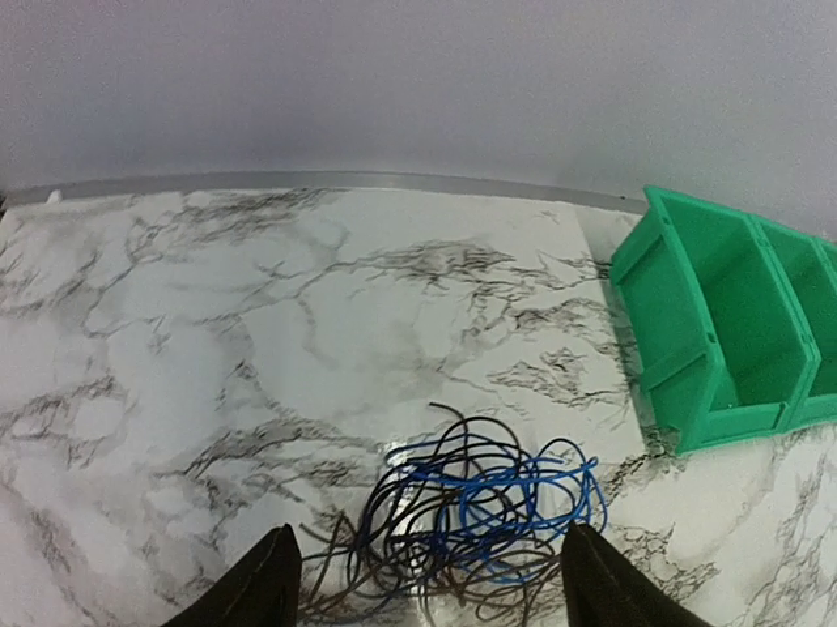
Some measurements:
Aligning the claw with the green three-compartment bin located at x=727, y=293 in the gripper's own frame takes 10.1 in right and 0.9 in down.
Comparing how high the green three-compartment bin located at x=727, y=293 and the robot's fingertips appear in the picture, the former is higher.
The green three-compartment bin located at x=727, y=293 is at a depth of 12.5 in.
